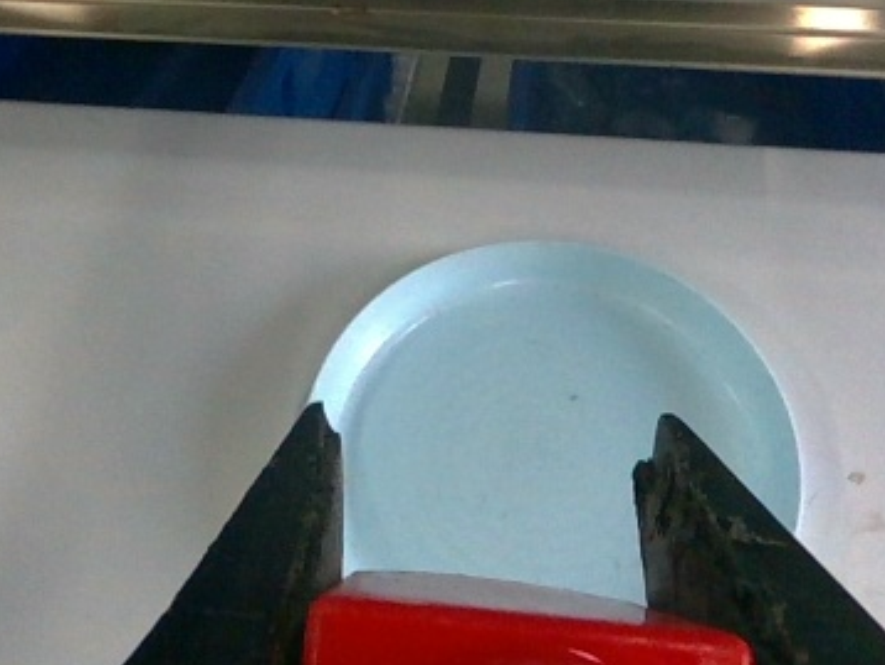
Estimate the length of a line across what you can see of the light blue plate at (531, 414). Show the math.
Actual span ~ 18.5 cm
Edges: (312, 392), (794, 442)
Apparent span = sqrt((794 - 312)**2 + (442 - 392)**2) = 485 px
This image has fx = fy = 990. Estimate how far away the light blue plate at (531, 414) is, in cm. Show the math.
Depth = focal length * actual span / apparent span = 990 * 18.5 / 485 = 37.8 cm
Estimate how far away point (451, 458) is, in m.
0.384
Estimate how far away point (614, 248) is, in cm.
45.5
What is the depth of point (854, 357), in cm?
41.1
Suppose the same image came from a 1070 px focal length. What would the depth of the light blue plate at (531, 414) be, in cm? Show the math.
Depth = focal length * actual span / apparent span = 1070 * 18.5 / 485 = 40.8 cm
